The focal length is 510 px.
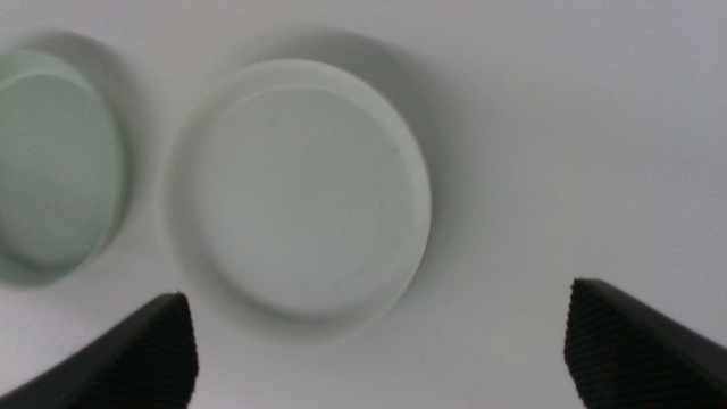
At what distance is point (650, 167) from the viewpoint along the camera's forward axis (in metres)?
0.28

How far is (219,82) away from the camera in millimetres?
345

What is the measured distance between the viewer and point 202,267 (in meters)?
0.36

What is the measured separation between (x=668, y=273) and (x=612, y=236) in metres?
0.03

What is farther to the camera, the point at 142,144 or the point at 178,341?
the point at 142,144

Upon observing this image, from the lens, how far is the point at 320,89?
0.33 metres

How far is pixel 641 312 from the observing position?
97 millimetres

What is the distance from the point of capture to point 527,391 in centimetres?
29.8

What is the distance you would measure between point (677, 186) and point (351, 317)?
0.20 meters

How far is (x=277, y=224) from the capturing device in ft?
1.12

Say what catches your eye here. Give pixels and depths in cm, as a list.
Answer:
- white bowl (302, 194): 33.8 cm
- green bowl (51, 159): 40.3 cm

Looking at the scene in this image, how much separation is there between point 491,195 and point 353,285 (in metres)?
0.10

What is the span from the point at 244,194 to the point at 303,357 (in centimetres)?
11.6

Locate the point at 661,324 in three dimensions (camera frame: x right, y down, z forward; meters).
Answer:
(0.055, 0.021, 0.093)

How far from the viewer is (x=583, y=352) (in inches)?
4.42

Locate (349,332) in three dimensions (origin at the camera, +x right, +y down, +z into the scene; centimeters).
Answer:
(-0.4, 7.9, 32.3)

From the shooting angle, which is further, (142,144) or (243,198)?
(142,144)

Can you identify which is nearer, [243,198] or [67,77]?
[243,198]
